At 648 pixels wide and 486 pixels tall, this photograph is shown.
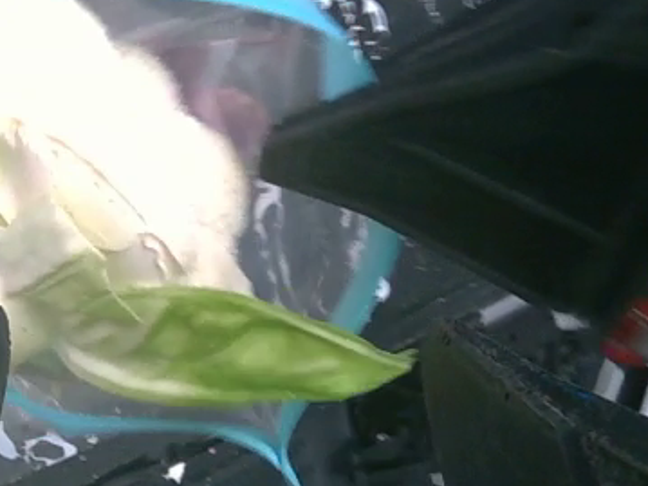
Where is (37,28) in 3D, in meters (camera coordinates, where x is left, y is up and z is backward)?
(0.064, 0.048, -0.168)

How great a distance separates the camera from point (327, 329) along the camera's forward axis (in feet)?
0.611

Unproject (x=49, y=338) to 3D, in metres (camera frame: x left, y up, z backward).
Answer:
(0.064, -0.022, -0.175)

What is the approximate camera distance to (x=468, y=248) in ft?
0.592

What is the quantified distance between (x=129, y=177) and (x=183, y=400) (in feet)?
0.182

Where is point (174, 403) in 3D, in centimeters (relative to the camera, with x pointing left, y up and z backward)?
(3.7, -3.9, -18.8)

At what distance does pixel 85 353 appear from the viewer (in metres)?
0.178

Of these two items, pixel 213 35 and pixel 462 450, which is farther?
pixel 213 35

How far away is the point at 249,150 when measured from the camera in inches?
7.49

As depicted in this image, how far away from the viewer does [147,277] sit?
17.5 cm

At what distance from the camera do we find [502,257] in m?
0.178

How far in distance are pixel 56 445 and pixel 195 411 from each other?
241 mm

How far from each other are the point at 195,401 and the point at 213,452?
28.3 cm

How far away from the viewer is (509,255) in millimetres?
177

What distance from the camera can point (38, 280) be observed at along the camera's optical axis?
16.9 centimetres

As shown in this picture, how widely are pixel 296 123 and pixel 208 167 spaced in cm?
2.4

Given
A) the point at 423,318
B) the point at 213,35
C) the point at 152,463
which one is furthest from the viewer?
the point at 423,318

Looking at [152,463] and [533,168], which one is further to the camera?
[152,463]

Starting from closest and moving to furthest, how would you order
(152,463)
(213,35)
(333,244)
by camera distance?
(213,35) < (333,244) < (152,463)

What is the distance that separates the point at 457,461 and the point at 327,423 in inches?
15.09

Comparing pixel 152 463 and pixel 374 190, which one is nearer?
pixel 374 190

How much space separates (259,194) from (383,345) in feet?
1.149

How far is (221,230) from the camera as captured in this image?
0.616ft
